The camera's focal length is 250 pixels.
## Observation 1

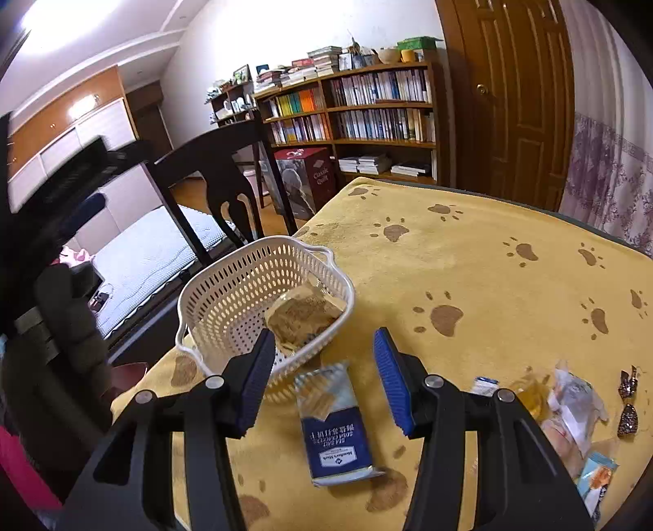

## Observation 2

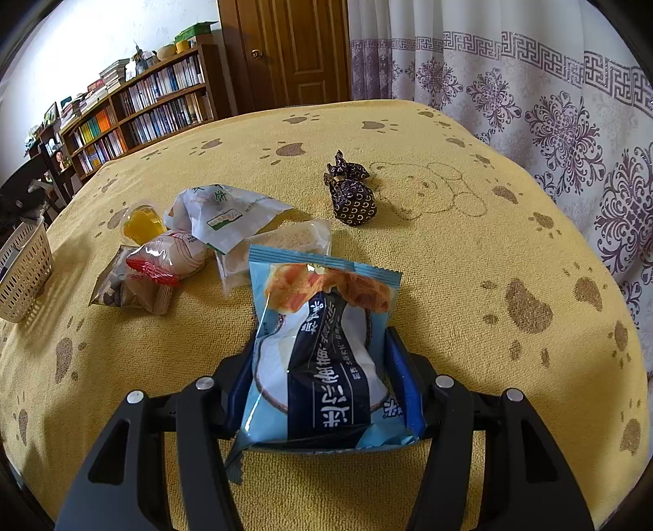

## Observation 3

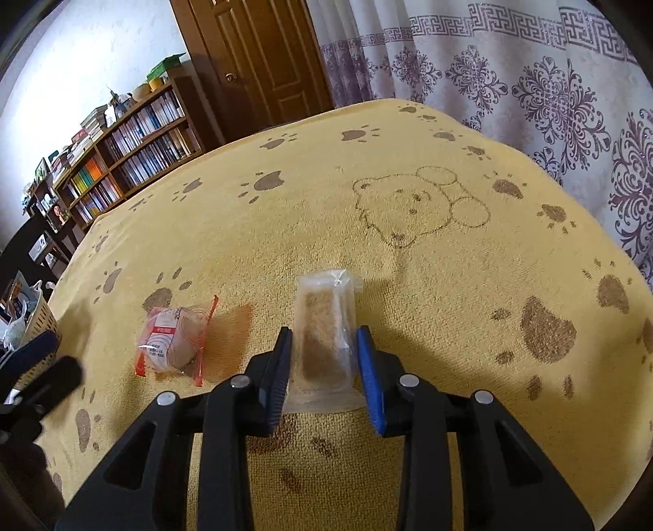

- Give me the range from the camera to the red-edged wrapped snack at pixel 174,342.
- 128 millimetres
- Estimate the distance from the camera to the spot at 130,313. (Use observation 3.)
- 191 millimetres
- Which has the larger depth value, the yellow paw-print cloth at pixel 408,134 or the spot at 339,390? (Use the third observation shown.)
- the yellow paw-print cloth at pixel 408,134
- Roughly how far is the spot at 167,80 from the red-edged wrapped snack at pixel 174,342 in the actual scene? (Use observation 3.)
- 1623 millimetres
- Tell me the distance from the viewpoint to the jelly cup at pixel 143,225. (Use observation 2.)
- 174 millimetres
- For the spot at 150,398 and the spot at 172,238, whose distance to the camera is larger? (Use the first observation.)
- the spot at 172,238
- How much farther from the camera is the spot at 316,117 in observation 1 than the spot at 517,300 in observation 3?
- 1627 millimetres
